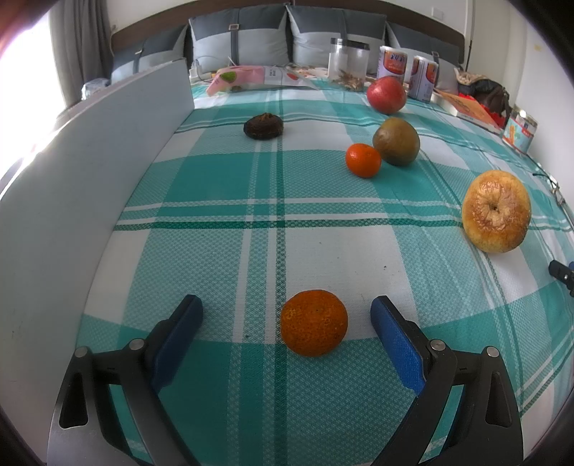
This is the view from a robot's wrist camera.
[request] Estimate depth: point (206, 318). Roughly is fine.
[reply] approximately 110 mm
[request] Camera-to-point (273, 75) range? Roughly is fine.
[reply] approximately 342 mm
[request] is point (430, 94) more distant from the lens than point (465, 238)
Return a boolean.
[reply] true
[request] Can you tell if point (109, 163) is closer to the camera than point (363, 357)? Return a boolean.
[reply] false
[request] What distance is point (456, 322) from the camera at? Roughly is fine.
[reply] approximately 98 mm
